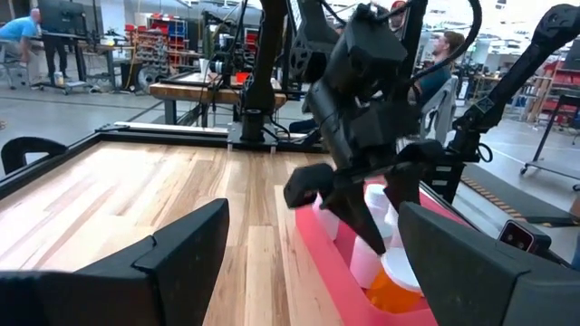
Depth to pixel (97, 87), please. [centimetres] 473.0 centimetres
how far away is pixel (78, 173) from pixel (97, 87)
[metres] 5.192 metres
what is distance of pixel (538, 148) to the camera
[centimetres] 375.6 centimetres
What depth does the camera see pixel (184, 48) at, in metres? 4.189 metres
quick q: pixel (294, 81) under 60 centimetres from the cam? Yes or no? yes
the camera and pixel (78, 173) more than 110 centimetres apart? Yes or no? no
